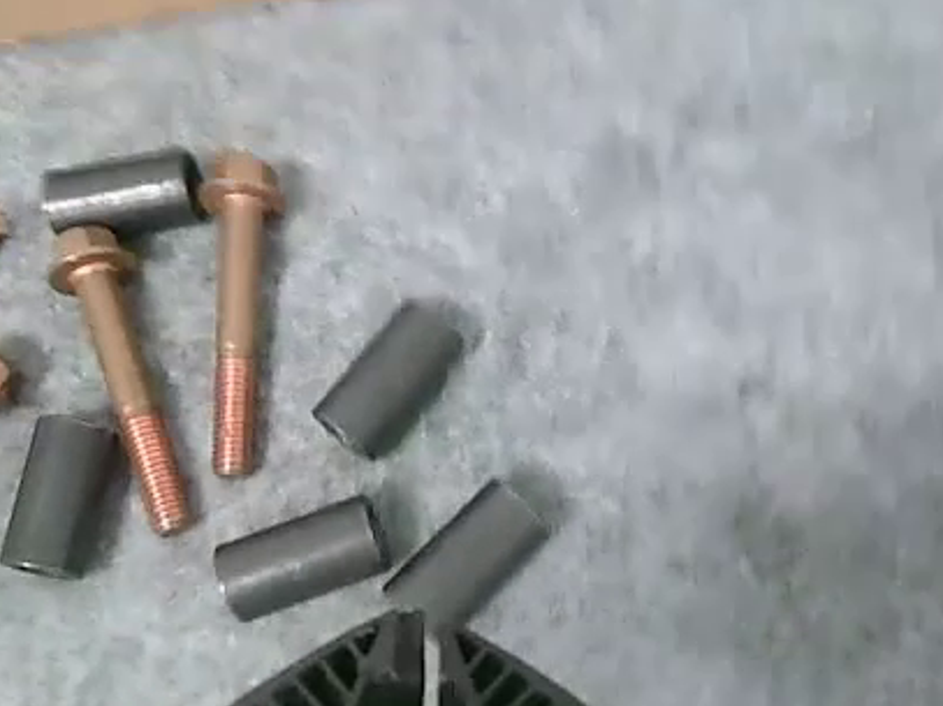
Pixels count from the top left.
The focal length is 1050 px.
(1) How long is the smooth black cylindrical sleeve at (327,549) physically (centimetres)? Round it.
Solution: Estimated 4 centimetres.
